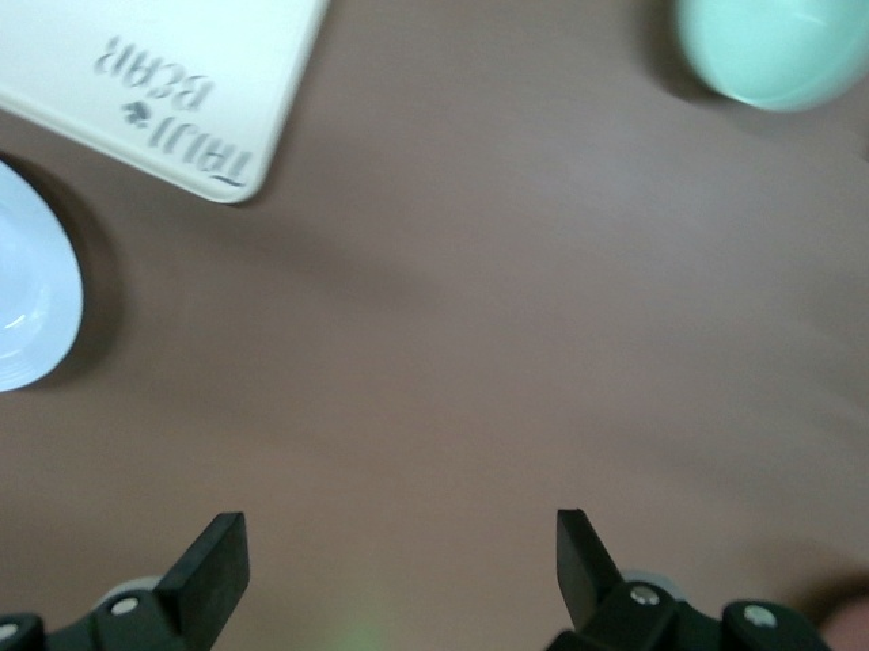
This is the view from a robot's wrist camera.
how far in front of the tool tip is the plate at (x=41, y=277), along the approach I'd say 29.1cm.
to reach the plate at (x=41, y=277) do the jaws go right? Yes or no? No.
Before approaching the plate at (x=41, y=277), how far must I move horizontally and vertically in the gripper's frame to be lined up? Go 32.3cm to the left and 7.0cm up.
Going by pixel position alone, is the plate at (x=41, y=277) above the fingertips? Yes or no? Yes.
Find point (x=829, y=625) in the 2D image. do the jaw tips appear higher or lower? The jaw tips are higher in the 2D image.
